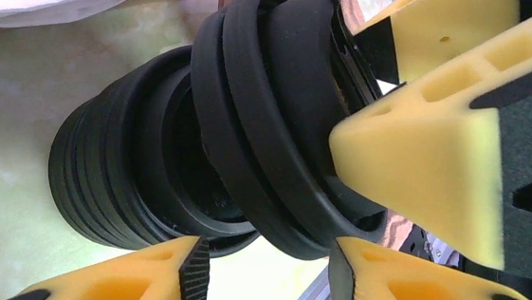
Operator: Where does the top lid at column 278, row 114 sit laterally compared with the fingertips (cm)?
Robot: 0.2 right
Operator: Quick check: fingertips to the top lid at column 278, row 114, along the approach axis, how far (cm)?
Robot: 0.8
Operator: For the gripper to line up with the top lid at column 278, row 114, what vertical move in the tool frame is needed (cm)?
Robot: 2.9 up
